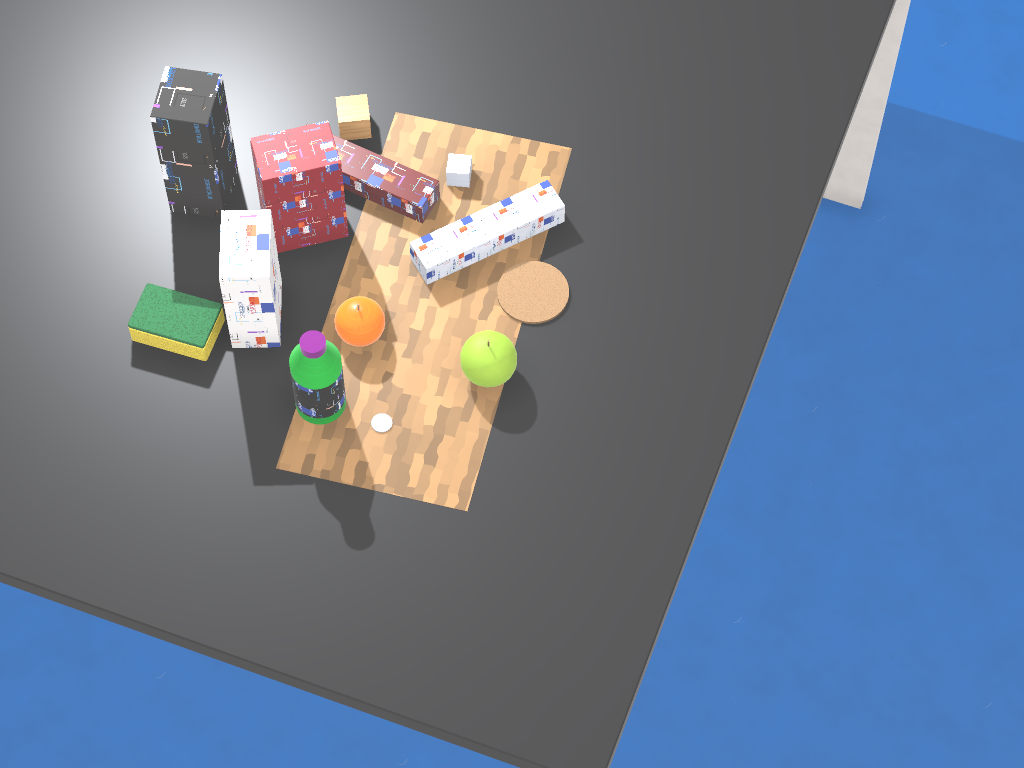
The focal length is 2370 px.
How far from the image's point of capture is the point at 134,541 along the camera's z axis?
2.722 meters

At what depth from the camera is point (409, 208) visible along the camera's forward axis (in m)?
2.925

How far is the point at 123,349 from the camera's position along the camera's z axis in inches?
112.16

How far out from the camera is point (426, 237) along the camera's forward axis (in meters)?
2.885

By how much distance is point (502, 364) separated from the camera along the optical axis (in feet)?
9.119

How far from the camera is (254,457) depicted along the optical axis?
2.777m

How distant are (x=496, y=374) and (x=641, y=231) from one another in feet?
0.970

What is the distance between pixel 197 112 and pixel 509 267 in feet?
1.398

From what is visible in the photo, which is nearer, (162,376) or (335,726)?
(162,376)

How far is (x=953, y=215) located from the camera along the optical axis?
12.101 feet

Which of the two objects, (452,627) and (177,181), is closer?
(452,627)

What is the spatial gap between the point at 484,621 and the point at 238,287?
1.566 feet

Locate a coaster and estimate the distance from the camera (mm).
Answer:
[533, 292], 2886 mm

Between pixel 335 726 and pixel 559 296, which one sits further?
pixel 335 726

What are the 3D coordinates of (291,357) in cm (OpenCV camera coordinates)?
(-25.4, -3.0, 272.5)

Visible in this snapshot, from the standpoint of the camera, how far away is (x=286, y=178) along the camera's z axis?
109.77 inches

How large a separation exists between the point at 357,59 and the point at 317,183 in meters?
0.312

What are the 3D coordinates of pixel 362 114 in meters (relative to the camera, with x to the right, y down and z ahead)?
(-0.188, -0.338, 2.974)
